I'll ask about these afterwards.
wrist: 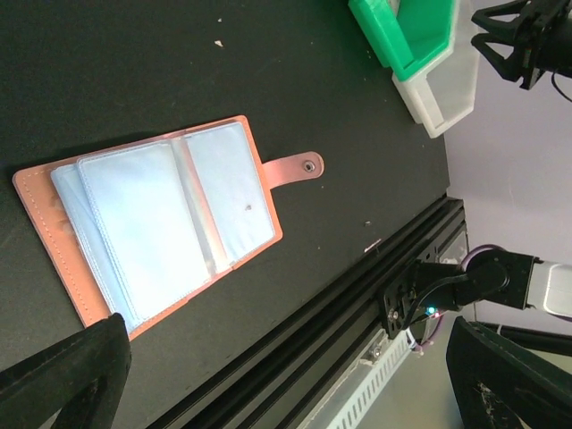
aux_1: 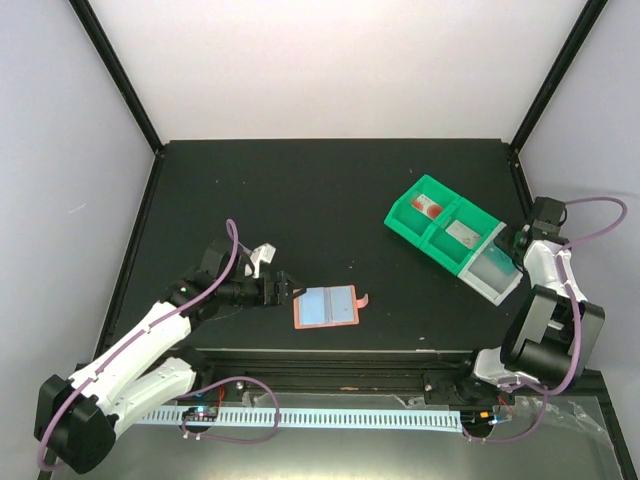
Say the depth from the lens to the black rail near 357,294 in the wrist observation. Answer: Around 40.0 centimetres
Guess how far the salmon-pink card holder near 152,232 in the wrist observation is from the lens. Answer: Around 20.2 centimetres
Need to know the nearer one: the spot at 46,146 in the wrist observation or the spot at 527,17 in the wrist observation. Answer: The spot at 46,146 in the wrist observation
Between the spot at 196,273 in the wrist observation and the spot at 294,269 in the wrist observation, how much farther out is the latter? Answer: Around 9.0 centimetres
